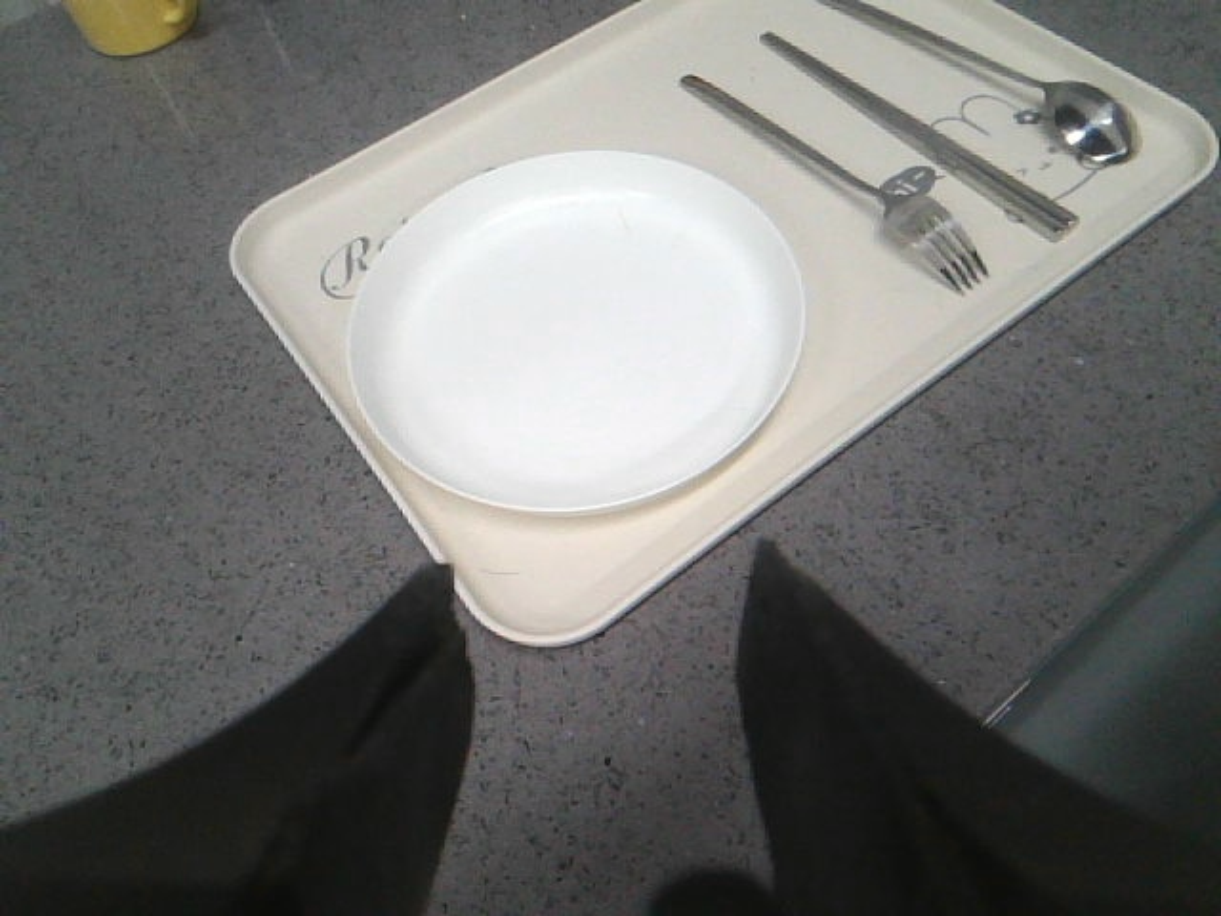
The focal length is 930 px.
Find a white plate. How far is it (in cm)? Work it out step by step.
Location: (579, 329)
Edge pixels: (350, 332), (802, 332)
Apparent size = 802 - 350 = 452 px
Actual size ≈ 18.2 cm
Distance from the camera = focal length * actual size / apparent size = 930 * 18.2 / 452 = 37.4 cm
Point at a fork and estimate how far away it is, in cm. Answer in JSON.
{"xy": [918, 224], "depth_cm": 38.5}
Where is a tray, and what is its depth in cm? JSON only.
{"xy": [548, 581], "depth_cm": 33.1}
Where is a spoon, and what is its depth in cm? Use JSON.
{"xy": [1096, 124], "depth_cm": 41.8}
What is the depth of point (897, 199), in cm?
41.2
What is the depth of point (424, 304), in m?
0.405
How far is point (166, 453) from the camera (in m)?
0.381
